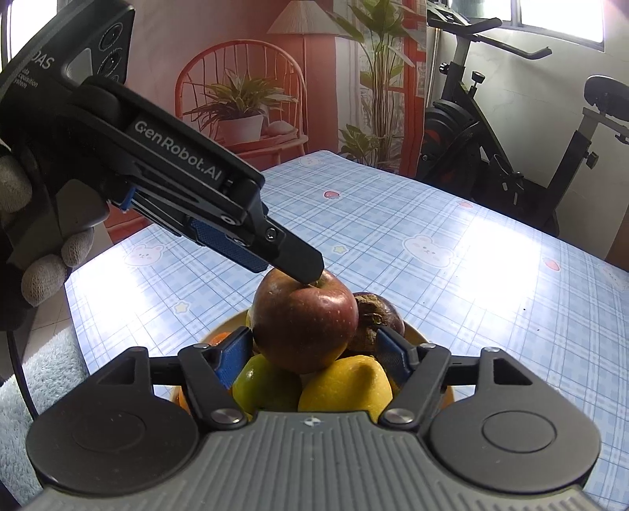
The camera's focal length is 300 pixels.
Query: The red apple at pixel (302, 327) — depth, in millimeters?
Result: Close to 116 millimeters.
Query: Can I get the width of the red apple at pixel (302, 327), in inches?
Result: 1.9 inches or so.
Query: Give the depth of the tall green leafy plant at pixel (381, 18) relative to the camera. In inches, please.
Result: Maybe 28.7 inches.
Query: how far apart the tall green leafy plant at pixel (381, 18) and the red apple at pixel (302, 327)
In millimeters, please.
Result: About 1082 millimeters, straight-line.
